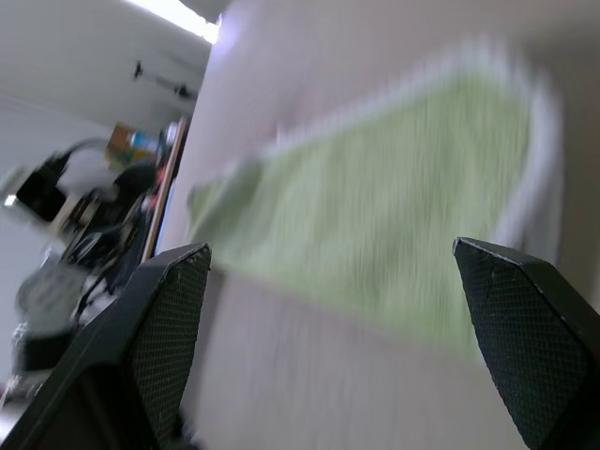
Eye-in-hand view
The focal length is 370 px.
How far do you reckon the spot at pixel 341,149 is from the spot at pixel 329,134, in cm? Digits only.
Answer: 2.6
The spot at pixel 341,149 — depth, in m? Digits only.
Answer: 0.256
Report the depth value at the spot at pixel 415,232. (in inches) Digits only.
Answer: 7.1
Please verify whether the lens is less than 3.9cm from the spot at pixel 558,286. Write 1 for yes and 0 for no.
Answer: 0
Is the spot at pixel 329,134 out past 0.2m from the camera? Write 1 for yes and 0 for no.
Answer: 1
